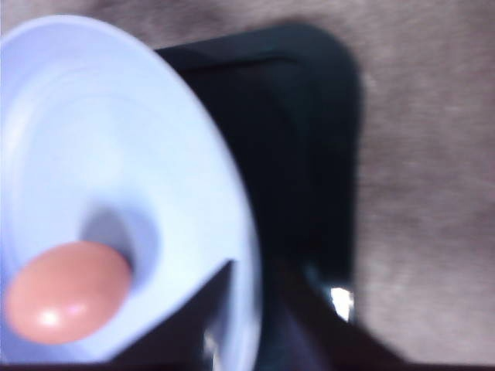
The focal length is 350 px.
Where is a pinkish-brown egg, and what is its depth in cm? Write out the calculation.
Pixel: (65, 290)
Opposite edges: (42, 252), (94, 332)
Size in pixels = sqrt((94 - 42)^2 + (332 - 252)^2) = 95 px
True size: about 4.3 cm
Depth = focal length * true size / size in pixels = 350 * 4.3 / 95 = 15.8 cm
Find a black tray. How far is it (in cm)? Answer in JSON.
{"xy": [308, 139], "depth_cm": 12.1}
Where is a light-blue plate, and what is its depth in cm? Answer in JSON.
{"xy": [115, 115], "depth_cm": 15.3}
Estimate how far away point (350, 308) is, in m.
0.124
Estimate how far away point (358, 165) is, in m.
0.119
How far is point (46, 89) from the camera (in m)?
0.164
